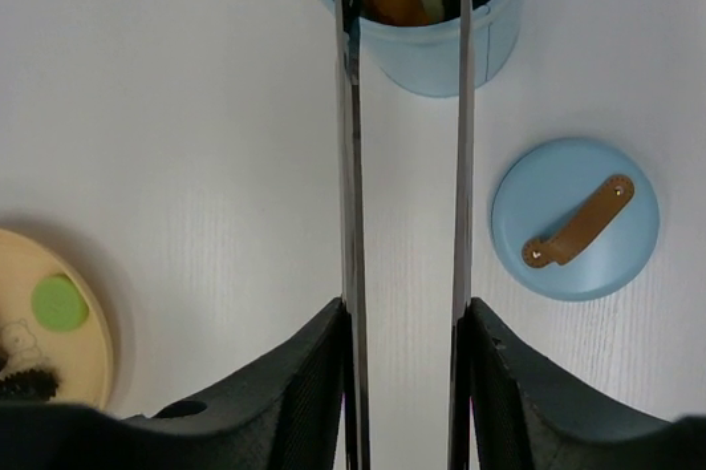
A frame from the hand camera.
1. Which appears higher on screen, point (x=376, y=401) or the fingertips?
The fingertips.
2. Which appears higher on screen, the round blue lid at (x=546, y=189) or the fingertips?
The round blue lid at (x=546, y=189).
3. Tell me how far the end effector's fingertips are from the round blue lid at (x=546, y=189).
21.4 centimeters.
